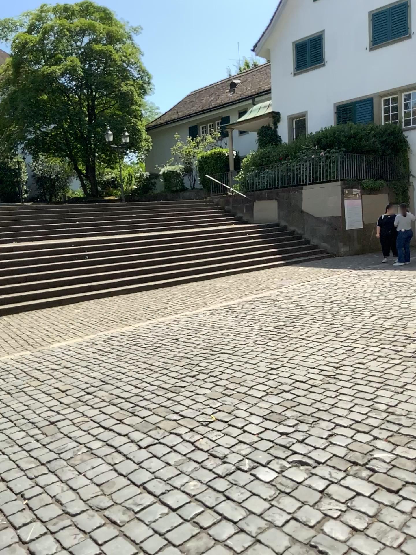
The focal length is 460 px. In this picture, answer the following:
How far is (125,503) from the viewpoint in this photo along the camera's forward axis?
252 cm

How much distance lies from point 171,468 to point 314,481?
0.87 metres

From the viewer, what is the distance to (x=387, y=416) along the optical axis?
332 centimetres

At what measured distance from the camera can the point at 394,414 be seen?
132 inches

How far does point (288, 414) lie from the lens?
139 inches

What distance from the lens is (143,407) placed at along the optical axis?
3.90 meters

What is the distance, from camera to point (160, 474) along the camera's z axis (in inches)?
109

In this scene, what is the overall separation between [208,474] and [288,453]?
545 mm

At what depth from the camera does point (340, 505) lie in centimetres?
235

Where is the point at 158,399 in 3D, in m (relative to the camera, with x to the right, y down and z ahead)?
(-0.45, 1.09, 4.07)

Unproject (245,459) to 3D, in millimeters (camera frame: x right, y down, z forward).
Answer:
(225, 1148, 2871)

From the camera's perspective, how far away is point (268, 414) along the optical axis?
11.6 ft

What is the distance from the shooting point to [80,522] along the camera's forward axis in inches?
94.3

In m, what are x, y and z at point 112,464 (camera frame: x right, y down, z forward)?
(-0.62, 1.21, 2.94)
